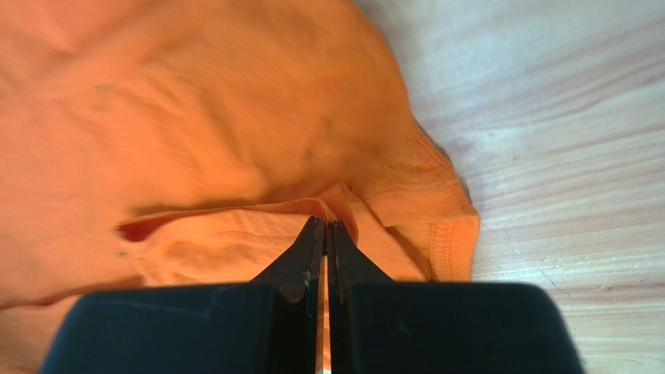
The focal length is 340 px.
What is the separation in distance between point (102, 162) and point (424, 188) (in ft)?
0.590

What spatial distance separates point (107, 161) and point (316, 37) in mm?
141

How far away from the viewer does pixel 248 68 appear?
14.7cm

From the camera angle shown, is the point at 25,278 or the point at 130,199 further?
the point at 25,278

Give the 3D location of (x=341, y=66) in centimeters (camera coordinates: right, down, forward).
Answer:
(0.6, -5.0, 13.9)

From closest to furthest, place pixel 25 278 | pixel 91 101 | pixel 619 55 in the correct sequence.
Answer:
pixel 619 55, pixel 91 101, pixel 25 278

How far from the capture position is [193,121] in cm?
16.7

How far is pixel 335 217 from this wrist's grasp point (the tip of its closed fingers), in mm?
33

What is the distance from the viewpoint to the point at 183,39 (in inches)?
5.66

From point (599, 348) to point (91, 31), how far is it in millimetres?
341

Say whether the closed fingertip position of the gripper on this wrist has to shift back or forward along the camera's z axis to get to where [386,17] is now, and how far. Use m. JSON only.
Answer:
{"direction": "back", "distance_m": 0.020}

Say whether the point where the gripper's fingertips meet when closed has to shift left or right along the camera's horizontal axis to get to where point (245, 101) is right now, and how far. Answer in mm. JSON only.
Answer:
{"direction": "left", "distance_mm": 38}

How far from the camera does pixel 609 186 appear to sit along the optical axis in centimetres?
15.3

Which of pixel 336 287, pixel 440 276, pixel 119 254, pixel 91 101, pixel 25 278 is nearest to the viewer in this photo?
pixel 336 287

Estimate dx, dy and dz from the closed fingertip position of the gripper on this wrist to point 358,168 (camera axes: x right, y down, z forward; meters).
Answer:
(0.016, -0.026, 0.018)

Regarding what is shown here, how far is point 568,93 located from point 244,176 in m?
0.154

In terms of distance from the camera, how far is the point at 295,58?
14.1 centimetres

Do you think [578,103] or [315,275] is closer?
[315,275]

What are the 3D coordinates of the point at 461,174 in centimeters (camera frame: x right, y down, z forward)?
(6.5, -0.5, 16.3)

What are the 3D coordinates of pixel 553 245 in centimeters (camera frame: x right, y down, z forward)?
(12.0, 3.2, 17.7)

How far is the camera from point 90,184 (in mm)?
204

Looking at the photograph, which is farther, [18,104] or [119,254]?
[119,254]

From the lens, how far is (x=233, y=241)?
0.210 metres

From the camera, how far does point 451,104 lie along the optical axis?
144 mm

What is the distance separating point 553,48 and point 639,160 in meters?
0.067

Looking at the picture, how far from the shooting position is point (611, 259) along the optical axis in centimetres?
17.6

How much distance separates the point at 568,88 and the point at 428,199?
0.073 m
